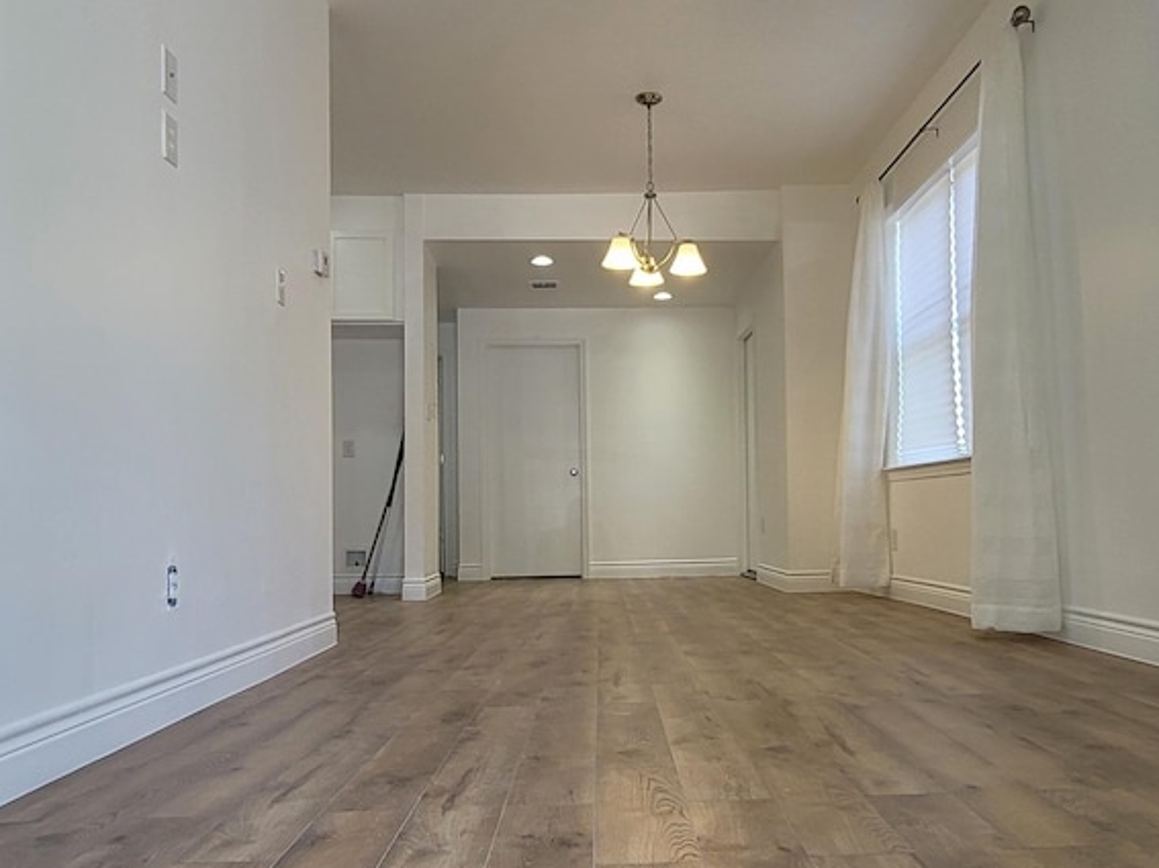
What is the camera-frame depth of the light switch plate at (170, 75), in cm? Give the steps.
Opposite edges: (170, 49), (170, 102)
True size across the view: about 12.8 cm
Size in pixels = 102 - 49 = 53 px
Focal length: about 850 px
Depth = focal length * true size / size in pixels = 850 * 12.8 / 53 = 205.3 cm
